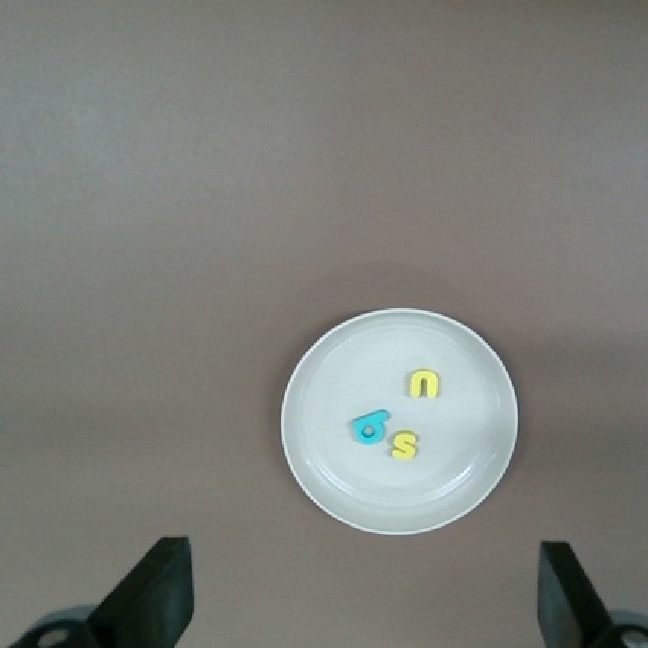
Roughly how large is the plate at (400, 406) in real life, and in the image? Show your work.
Real size ≈ 19.7 cm
Opposite edges: (281, 421), (517, 421)
Apparent size = 517 − 281 = 236 px
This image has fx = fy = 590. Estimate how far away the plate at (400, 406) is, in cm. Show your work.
Distance from the camera = focal length × real size ÷ apparent size = 590 × 19.7 ÷ 236 = 49.2 cm
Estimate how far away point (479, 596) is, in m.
0.553
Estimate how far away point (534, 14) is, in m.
0.461
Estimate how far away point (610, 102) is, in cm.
47.6
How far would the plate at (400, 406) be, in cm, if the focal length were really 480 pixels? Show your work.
Distance from the camera = focal length × real size ÷ apparent size = 480 × 19.7 ÷ 236 = 40.1 cm
